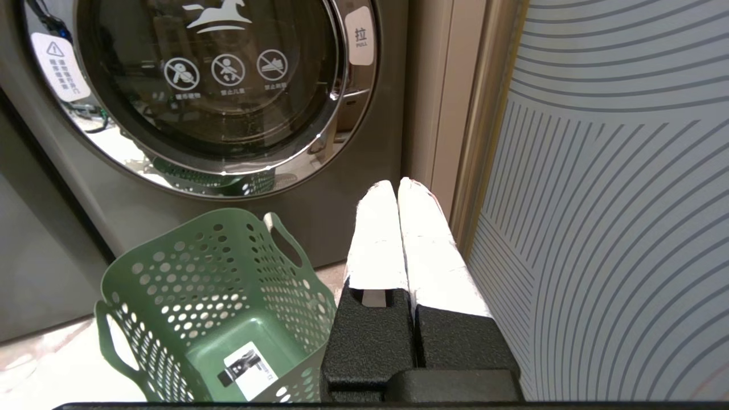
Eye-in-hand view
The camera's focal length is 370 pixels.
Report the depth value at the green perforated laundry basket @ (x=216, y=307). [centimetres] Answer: 81.1 cm
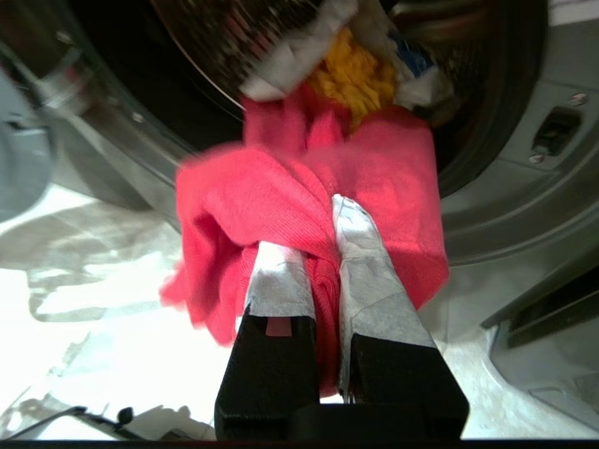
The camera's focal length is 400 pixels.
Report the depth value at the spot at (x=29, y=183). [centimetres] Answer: 51.7 cm
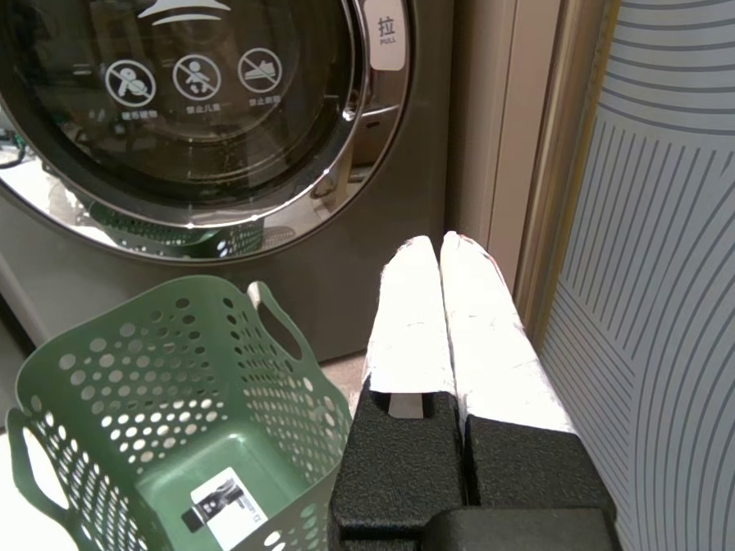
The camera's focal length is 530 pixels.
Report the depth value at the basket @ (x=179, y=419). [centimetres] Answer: 82.6 cm
